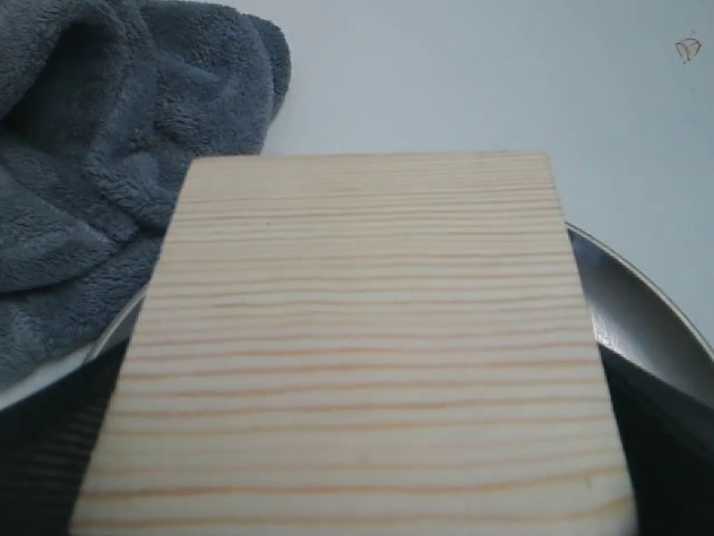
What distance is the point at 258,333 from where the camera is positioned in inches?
3.24

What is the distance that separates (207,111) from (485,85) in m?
0.162

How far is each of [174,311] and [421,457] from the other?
42 mm

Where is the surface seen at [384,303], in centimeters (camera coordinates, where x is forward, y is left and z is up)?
(8.5, -0.4, -0.5)

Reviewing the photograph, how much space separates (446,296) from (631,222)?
0.763ft

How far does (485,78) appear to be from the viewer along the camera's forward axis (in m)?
0.330

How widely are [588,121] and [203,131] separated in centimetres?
21.2

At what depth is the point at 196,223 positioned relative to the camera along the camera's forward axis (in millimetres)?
96

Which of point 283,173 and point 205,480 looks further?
point 283,173

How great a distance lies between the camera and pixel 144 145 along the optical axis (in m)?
0.270

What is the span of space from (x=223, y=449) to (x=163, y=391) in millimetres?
13

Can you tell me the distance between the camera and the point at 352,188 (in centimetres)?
9.9

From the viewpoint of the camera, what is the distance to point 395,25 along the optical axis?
13.97 inches

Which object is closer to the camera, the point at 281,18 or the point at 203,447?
the point at 203,447

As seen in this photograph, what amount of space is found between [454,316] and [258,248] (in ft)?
0.110

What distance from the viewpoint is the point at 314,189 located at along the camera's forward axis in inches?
3.91

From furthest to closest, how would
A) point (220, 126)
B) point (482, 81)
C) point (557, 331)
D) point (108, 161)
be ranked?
point (482, 81)
point (220, 126)
point (108, 161)
point (557, 331)

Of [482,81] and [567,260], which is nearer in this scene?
[567,260]

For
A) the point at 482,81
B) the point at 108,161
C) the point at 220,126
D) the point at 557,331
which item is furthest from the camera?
the point at 482,81

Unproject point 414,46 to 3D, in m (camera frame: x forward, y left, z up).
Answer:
(0.345, -0.036, 0.139)

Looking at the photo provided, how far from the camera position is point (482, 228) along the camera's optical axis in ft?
0.306

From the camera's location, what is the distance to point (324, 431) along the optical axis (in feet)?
0.246

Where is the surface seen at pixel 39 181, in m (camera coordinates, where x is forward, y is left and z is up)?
(0.251, 0.143, 0.039)
